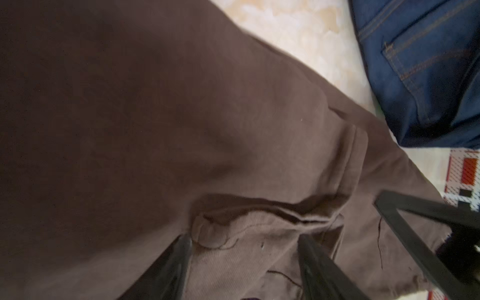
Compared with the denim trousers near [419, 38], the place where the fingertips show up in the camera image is lower.
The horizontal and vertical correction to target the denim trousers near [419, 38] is 8.5 inches to the right and 4.3 inches up.
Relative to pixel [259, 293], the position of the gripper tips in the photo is higher.
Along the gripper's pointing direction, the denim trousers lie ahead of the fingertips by 7.0 inches.
